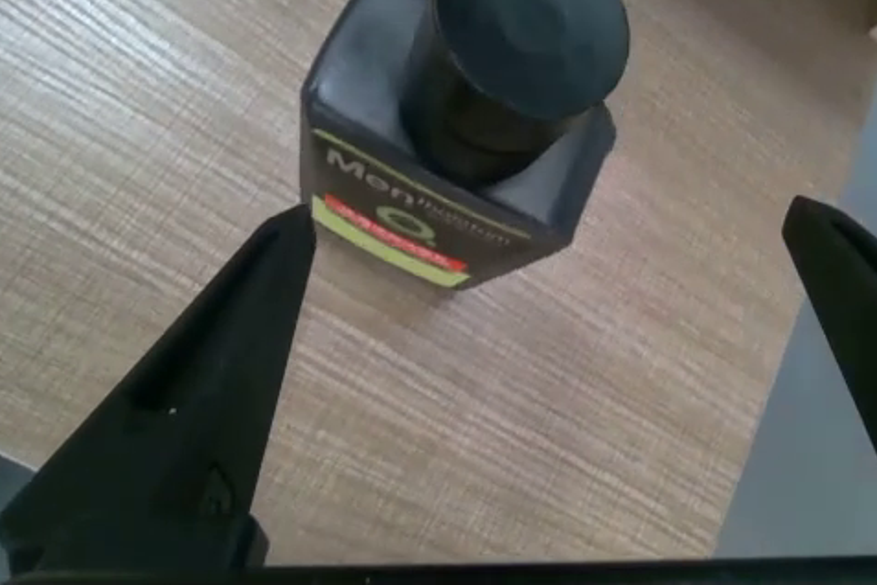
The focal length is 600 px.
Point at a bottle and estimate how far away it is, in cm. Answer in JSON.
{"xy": [458, 131], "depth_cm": 9.9}
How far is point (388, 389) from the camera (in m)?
0.204
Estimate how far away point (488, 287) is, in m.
0.220
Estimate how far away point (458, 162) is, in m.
0.110
